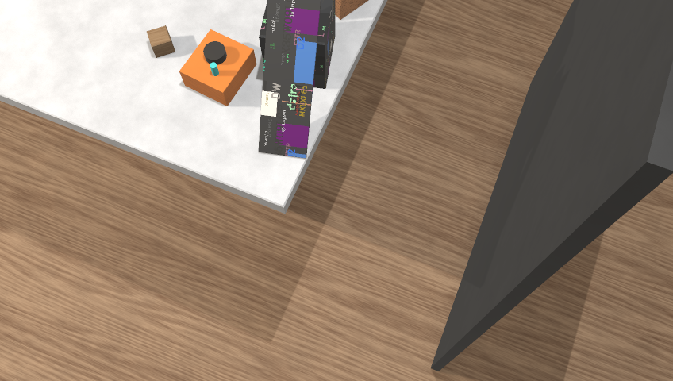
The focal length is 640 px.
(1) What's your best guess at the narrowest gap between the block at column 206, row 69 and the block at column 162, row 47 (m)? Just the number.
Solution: 0.05
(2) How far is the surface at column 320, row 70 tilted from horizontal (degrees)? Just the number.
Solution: 90
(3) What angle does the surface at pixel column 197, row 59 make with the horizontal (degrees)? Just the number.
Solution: 0
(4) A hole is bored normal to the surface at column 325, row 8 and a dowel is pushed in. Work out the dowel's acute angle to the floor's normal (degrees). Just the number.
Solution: 0
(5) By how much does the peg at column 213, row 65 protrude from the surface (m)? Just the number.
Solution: 0.02
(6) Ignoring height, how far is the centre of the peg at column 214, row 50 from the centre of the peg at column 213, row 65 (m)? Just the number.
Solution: 0.03
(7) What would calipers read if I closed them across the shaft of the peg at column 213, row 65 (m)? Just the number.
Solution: 0.01
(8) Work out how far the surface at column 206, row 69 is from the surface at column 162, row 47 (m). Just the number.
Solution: 0.09
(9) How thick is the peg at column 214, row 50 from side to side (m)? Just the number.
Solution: 0.03
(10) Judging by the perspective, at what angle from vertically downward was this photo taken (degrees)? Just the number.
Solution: 23
